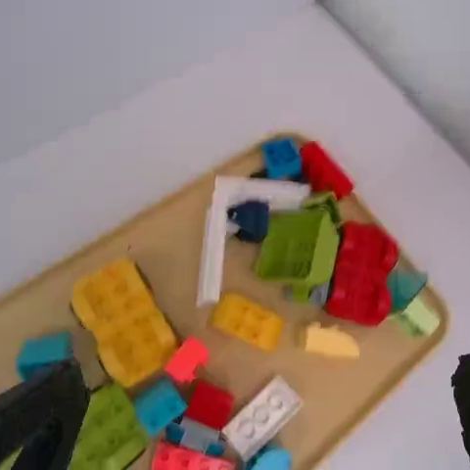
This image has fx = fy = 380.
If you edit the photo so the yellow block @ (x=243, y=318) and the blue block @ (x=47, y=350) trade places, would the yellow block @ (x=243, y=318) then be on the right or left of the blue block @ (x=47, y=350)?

left

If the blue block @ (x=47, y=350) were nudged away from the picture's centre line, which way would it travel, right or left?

left

